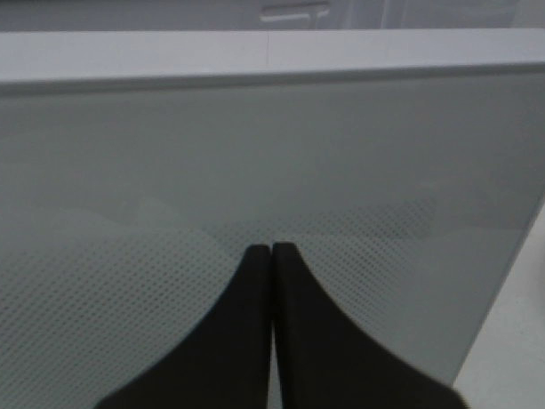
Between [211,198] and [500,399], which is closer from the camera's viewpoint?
[211,198]

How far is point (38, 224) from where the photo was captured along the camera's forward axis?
0.11m

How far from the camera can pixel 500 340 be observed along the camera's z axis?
1.148 feet

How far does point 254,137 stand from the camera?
11.4 cm

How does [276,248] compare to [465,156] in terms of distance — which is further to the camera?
[465,156]

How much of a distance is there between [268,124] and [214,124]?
0.55 inches

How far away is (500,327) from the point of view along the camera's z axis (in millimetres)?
359

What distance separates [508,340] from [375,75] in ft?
1.03

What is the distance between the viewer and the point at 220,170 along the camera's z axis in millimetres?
116

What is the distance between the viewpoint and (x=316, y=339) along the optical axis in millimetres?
75

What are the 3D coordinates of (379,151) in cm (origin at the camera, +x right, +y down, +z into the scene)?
(3.1, -1.5, 12.6)

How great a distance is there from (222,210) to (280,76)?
0.130ft

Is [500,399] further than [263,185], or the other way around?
[500,399]

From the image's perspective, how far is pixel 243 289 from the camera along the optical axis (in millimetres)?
94

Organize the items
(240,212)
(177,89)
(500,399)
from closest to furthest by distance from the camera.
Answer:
(177,89), (240,212), (500,399)

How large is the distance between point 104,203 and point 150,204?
0.01 m

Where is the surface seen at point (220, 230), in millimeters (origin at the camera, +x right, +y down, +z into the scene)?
(-15, 7, 125)

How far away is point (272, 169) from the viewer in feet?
0.39

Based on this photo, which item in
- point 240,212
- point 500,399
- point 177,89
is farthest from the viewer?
point 500,399

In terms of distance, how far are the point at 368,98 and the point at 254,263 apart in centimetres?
5.3

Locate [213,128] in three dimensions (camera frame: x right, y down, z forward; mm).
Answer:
(-15, -19, 110)

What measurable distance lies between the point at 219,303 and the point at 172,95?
0.05 m

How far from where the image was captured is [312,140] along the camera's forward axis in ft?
0.39
